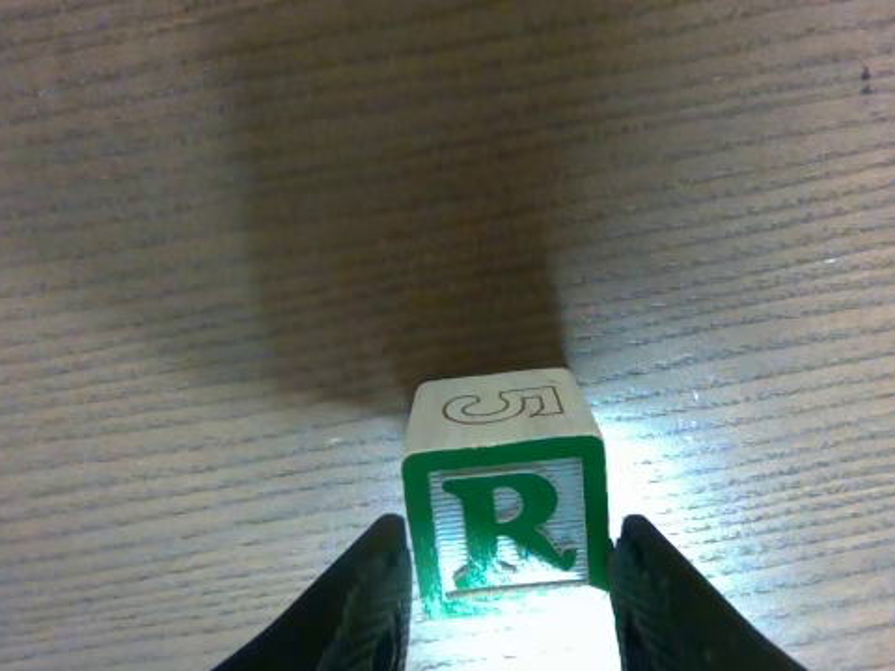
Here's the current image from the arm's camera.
open gripper how much for the green-faced cube? Reply in plain English. -> Just about 0.029 m.
How far away from the viewer does the green-faced cube sit? Reply in plain English. -> The green-faced cube sits about 0.089 m away.
